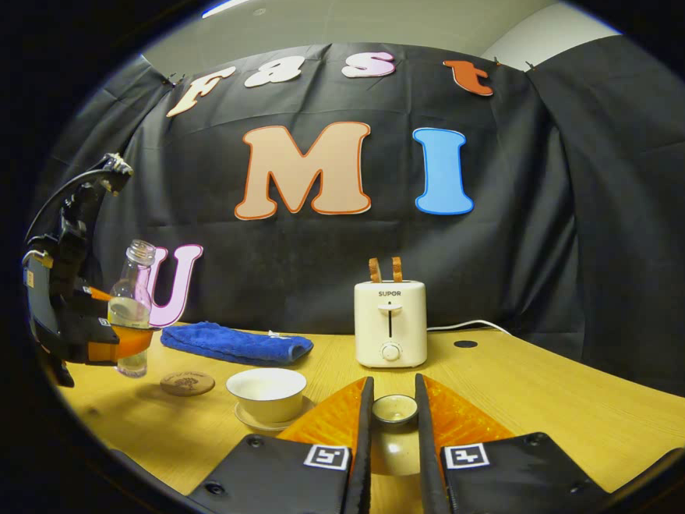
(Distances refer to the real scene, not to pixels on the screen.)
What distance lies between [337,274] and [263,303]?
257 mm

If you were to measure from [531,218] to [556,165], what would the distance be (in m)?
0.27

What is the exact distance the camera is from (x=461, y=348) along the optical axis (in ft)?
1.64

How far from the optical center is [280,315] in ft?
2.41

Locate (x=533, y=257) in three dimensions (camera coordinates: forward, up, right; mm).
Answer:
(619, 6, 597)

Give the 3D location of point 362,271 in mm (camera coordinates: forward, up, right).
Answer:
(709, -45, 57)

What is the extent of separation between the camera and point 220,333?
52.2 centimetres

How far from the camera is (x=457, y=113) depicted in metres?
0.68

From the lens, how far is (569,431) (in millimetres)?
113

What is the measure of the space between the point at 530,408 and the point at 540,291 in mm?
601

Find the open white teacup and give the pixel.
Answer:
(267,393)

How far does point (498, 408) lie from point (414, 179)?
0.69 meters

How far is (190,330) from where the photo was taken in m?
0.52

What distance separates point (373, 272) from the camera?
1.781ft

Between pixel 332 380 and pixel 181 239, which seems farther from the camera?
pixel 181 239

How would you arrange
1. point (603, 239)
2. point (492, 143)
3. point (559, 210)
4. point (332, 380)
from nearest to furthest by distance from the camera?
point (332, 380), point (603, 239), point (559, 210), point (492, 143)

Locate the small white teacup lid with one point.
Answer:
(393, 409)

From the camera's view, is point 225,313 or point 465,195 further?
point 225,313

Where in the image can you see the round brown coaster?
(187, 384)

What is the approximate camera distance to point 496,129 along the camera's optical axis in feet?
2.19
